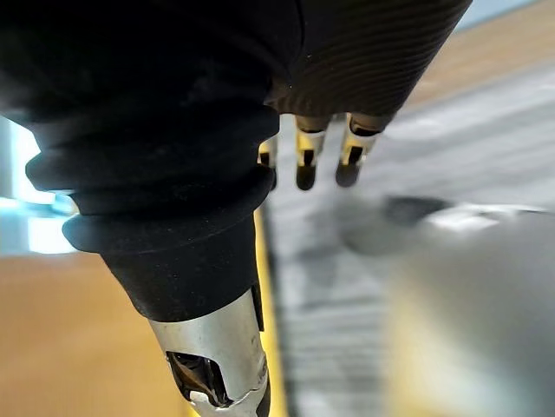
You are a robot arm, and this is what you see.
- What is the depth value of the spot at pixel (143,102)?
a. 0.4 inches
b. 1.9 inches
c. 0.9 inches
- b
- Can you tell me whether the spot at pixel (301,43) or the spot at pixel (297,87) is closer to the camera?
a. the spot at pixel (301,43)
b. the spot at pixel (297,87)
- a
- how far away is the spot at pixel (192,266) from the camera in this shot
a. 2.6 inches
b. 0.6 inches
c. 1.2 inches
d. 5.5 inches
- a
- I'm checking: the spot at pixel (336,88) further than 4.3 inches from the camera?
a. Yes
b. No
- b
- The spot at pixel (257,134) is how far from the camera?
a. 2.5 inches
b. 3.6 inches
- a
